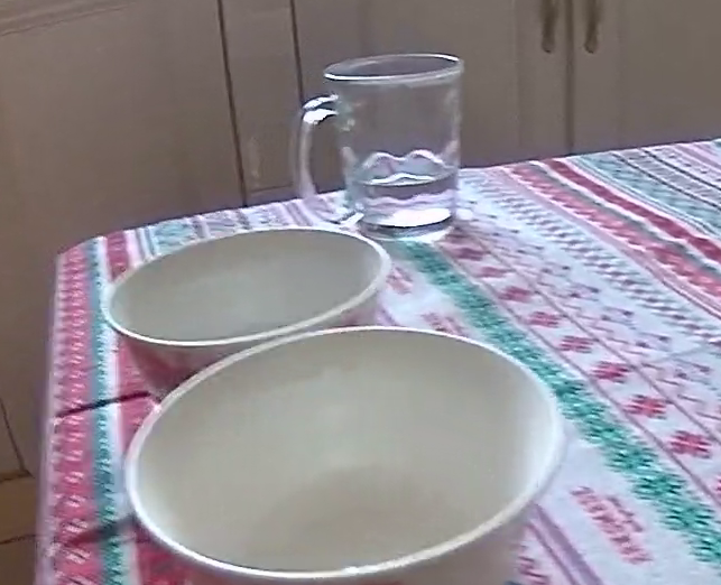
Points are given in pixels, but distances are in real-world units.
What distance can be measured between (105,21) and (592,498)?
2.824 ft

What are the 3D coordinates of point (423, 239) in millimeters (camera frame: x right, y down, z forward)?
(36, -31, 482)

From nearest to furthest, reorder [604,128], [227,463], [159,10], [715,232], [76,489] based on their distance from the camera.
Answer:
1. [227,463]
2. [76,489]
3. [715,232]
4. [159,10]
5. [604,128]

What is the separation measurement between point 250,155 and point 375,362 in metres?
0.82

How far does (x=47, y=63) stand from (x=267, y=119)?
11.08 inches

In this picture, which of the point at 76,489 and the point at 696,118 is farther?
the point at 696,118

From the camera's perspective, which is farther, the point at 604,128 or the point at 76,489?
the point at 604,128

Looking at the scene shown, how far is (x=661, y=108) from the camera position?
1187 millimetres

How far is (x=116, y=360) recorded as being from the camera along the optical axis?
1.237ft

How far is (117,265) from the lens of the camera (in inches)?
19.54

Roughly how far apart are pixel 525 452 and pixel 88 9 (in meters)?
0.87

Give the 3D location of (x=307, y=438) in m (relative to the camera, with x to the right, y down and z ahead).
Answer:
(-0.016, 0.044, 0.251)

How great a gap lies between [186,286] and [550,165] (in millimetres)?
342

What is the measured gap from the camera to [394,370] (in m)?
0.26

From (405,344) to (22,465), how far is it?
98.5cm

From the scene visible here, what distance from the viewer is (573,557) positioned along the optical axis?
233 millimetres

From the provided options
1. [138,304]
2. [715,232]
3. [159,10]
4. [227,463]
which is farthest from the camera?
[159,10]

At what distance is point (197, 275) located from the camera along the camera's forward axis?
1.156ft

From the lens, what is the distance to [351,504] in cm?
24.8

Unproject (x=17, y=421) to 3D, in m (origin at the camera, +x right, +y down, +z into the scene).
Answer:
(-0.468, 0.163, 1.061)

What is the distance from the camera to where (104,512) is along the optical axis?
0.894ft

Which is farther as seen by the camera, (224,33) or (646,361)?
(224,33)

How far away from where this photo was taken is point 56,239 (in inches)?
39.23
